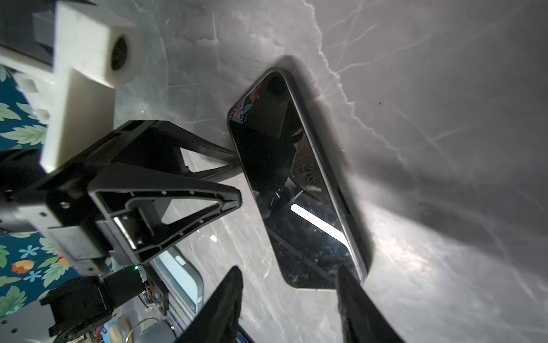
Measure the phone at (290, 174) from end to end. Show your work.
True size ≈ 15.2 cm
Opposite edges: (256, 82), (333, 288)
Size in pixels = √((333 − 256)² + (288 − 82)²) = 220 px
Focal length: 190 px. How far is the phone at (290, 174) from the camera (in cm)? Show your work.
Distance from the camera = focal length × true size / size in pixels = 190 × 15.2 / 220 = 13.1 cm
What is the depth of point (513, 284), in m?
0.09
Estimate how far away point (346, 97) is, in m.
0.12
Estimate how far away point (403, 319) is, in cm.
12.4
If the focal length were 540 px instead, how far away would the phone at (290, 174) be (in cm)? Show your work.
Distance from the camera = focal length × true size / size in pixels = 540 × 15.2 / 220 = 37.3 cm
